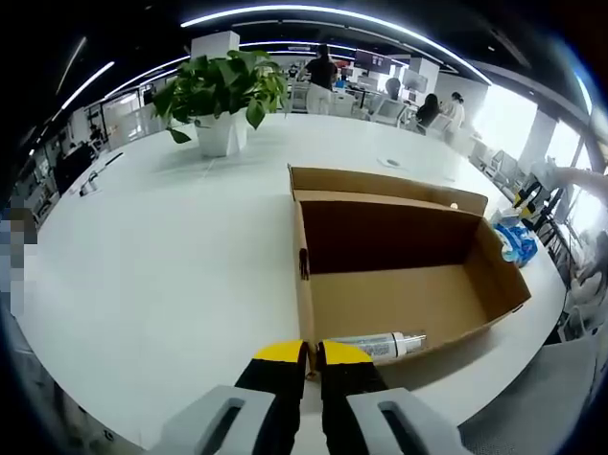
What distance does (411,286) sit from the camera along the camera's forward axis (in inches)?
9.20

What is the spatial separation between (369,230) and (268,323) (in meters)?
0.154

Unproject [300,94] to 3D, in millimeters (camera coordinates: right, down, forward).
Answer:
(-72, -1950, 2481)

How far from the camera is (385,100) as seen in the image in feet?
6.363

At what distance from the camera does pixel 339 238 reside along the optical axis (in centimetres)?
22.9

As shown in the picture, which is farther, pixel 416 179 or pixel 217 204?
pixel 416 179

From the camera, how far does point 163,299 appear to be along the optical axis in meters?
0.201

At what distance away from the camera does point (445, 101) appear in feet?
7.332

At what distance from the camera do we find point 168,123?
39.1 centimetres

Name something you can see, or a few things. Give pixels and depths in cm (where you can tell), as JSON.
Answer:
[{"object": "white table", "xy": [171, 266], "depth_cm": 23.8}, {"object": "white bottle", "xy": [381, 344], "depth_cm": 15.3}, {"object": "blue packs", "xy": [520, 239]}, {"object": "brown cardboard shoe box", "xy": [400, 295], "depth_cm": 22.3}, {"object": "potted green plant", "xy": [222, 100], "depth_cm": 35.5}]

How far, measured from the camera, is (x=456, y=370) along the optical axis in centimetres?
14.3

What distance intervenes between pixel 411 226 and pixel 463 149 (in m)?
4.510

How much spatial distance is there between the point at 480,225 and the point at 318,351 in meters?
0.310

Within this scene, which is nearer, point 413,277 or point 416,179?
point 413,277

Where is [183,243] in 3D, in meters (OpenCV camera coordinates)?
(-0.184, 0.020, 0.269)

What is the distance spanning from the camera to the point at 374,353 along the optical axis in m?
0.146

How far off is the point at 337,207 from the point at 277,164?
30.3cm

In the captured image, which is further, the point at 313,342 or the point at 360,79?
the point at 360,79
